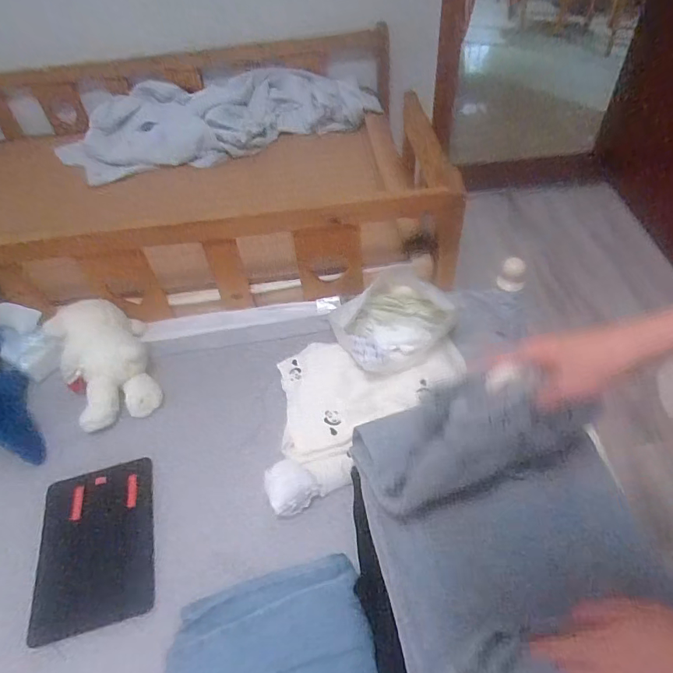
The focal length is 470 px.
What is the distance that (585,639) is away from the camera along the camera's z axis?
382mm

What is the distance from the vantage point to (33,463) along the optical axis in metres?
0.816

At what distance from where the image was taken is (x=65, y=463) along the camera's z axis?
0.817m

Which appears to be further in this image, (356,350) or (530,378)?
(356,350)

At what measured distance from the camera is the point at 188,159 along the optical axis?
141.3cm

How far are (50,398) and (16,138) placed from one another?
4.068ft

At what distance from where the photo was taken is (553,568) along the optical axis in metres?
0.487

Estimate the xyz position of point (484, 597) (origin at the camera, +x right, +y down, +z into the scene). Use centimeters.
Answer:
(15.0, 26.4, 47.0)

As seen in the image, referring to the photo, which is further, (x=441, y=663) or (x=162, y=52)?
(x=162, y=52)

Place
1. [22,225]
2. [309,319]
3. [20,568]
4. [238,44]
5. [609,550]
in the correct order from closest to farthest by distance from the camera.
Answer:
1. [609,550]
2. [20,568]
3. [309,319]
4. [238,44]
5. [22,225]

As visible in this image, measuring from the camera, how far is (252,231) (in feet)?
2.940

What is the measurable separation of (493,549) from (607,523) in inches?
4.94

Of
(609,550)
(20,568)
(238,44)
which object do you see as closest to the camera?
(609,550)

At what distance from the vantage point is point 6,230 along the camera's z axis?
1.834 m

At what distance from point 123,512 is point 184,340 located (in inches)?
14.29

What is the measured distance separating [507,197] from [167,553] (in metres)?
1.858

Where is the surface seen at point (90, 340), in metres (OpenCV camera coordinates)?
(-0.459, 0.007, 0.869)

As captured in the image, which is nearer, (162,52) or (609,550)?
(609,550)

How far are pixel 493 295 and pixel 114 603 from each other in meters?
0.871

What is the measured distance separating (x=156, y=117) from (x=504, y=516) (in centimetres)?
146.7

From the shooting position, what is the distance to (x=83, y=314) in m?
0.875

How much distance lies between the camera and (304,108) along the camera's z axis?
144.4cm

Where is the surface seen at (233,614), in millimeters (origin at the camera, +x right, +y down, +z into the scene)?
(-136, 366, 612)
